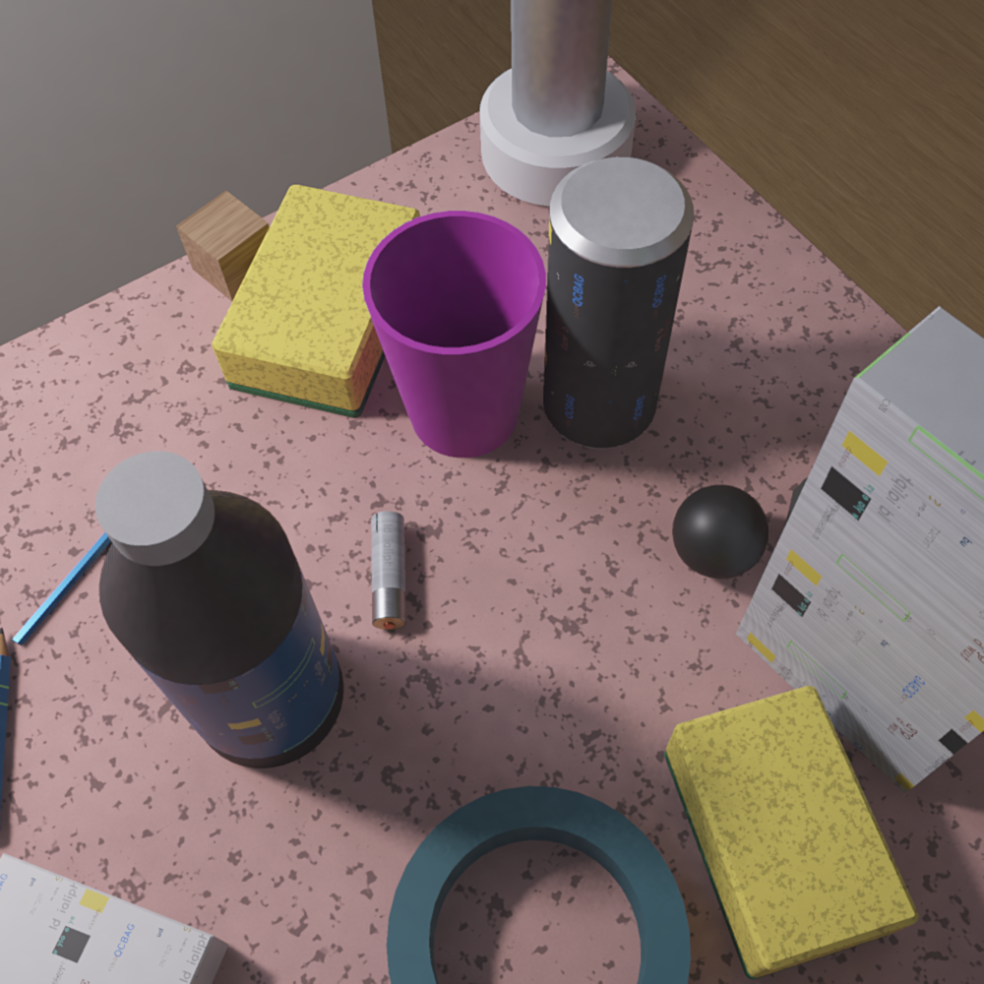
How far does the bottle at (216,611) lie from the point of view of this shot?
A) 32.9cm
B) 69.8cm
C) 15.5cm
A
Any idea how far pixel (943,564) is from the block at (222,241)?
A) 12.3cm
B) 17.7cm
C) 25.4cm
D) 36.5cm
D
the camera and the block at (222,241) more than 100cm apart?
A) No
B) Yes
A
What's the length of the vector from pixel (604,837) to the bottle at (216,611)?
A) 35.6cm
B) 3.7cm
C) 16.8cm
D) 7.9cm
C
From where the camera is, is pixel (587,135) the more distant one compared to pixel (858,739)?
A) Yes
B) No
A
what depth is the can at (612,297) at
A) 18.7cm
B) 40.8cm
B
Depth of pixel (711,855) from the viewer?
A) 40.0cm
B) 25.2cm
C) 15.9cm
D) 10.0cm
A
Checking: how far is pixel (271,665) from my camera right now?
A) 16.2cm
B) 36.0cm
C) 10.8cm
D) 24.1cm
B
